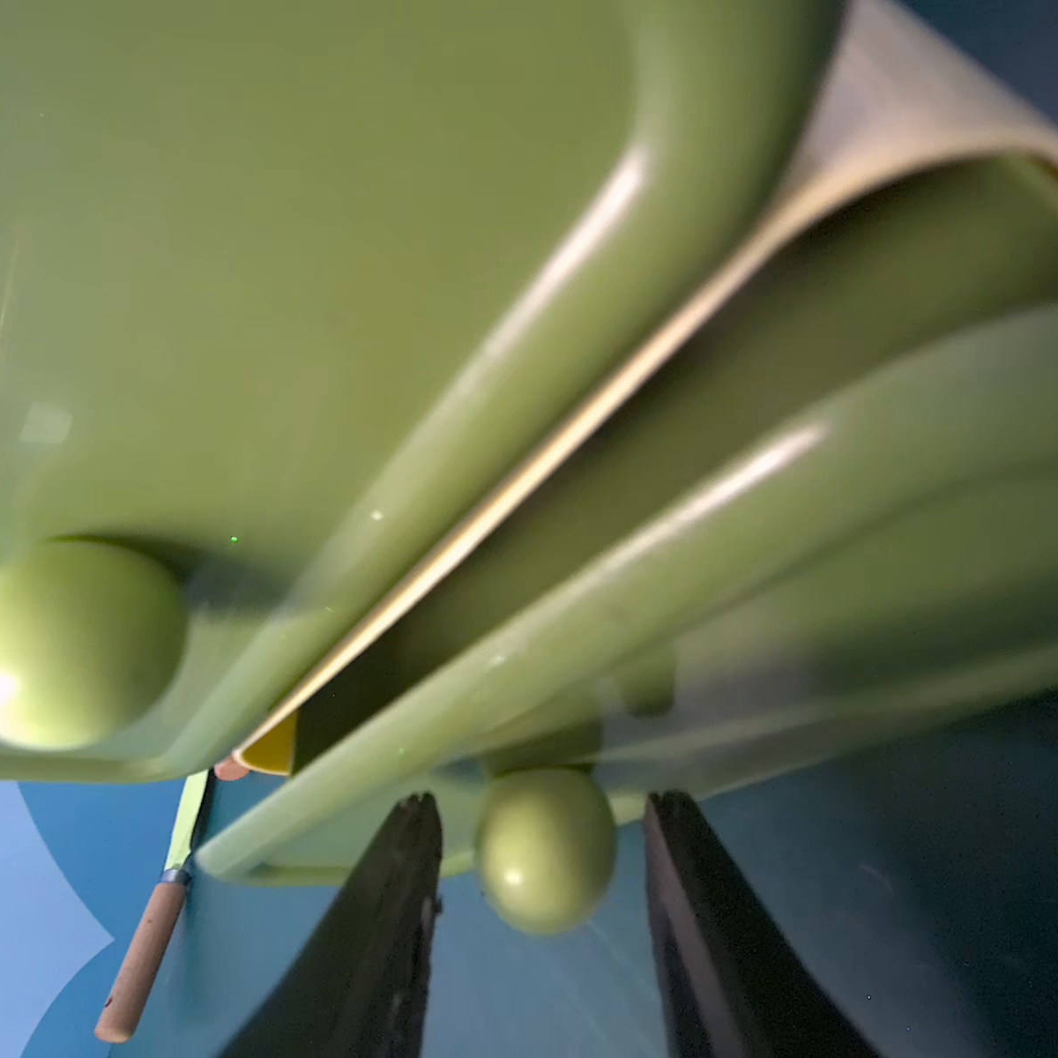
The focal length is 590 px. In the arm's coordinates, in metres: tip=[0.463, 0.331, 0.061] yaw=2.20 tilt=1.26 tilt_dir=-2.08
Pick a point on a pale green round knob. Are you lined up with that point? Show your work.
Pale green round knob: pixel (63, 651)
Where the gripper would land, going straight down: (526, 842)
Error right in the image ≈ 0.005 m (measured parallel to the ground, though from here the point appears left of the landing spot)
Error up in the image ≈ 0.012 m
Image right, in the arm's axes = (cos(yaw), sin(yaw)) = (cos(2.20), sin(2.20)) = (-0.589, 0.808)
Image up, in the arm's axes = (-sin(yaw), cos(yaw)) = (-0.808, -0.589)
Move = error right × image right + error up × image up = 0.005 × (-0.589, 0.808) + 0.012 × (-0.808, -0.589) = (-0.013, -0.003) m
Target = tip + move = (0.463, 0.331) + (-0.013, -0.003) = (0.450, 0.328) m
Length of the move = √((-0.013)² + (-0.003)²) = 0.013 m
Lined up (within 0.02 m)? 0.013 < 0.02, so yes
